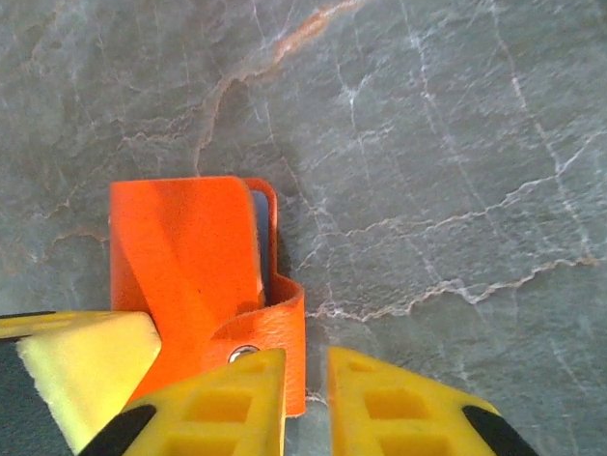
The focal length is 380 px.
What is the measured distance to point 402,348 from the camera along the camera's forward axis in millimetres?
101

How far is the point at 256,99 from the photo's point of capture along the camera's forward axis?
0.121 metres

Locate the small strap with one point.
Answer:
[269, 328]

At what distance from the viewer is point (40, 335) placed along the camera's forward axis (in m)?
0.096

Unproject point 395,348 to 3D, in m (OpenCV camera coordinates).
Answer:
(0.025, 0.033, 0.102)

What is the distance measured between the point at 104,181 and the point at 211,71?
70 mm

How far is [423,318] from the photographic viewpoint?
0.098m

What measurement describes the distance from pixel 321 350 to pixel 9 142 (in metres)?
0.198

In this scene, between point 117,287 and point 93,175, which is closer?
point 117,287

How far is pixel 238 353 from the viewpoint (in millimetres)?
104

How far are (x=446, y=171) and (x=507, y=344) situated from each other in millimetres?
44

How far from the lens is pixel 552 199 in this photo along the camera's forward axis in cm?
8.3

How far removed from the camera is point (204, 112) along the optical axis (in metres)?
0.132

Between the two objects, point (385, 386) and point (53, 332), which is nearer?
point (385, 386)

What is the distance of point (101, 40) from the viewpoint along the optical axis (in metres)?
0.157

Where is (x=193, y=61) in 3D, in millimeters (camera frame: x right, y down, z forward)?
(-39, -59, 133)

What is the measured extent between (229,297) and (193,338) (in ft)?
0.073
